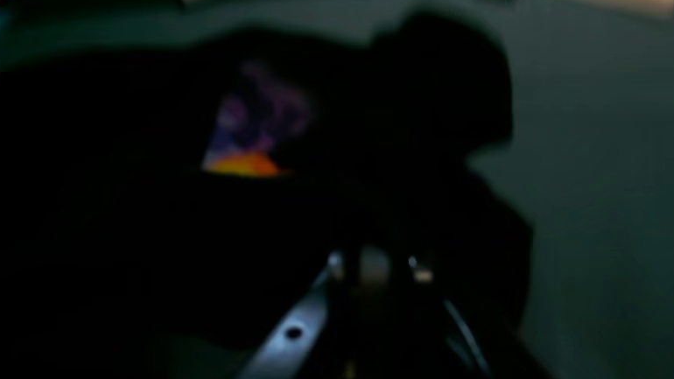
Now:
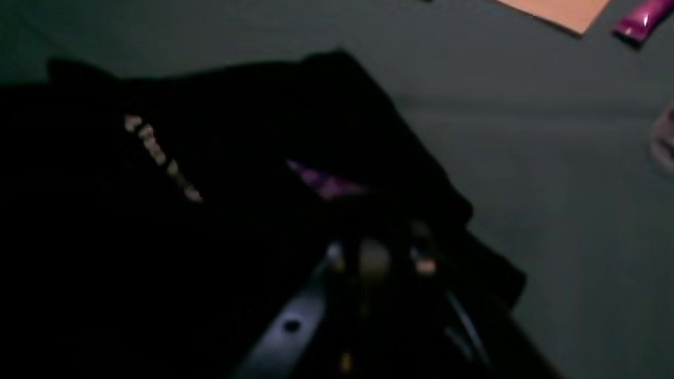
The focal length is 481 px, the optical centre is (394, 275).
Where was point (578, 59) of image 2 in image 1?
[665, 35]
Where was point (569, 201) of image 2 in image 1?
[666, 163]
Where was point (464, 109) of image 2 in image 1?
[555, 92]
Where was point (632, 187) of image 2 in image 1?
out of view
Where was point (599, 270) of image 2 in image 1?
out of view
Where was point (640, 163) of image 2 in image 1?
out of view
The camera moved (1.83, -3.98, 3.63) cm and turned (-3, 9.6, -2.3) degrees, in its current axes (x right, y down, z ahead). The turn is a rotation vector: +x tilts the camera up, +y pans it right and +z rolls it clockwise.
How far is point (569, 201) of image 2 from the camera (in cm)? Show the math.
In image 1: (666, 163)
Lens distortion: small
With the camera's turn undone = (666, 163) rotated by (3, -9.6, 2.3) degrees = (575, 154)
Parallax in y = 154 - 201 = -47 px
Pixels from centre = 154 - 275 = -121 px
Depth = (focal length · move down - pixels from centre · move ahead) / parallax = (481 · (-3.98) - (-121) · 3.63) / (-47) = (-1914.38 - (-439.23)) / (-47) = -1475.15 / (-47) = 31.4 cm
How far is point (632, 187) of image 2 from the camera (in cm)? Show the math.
In image 1: out of view, so can't triangulate
Estimated depth ≈ 31.4 cm
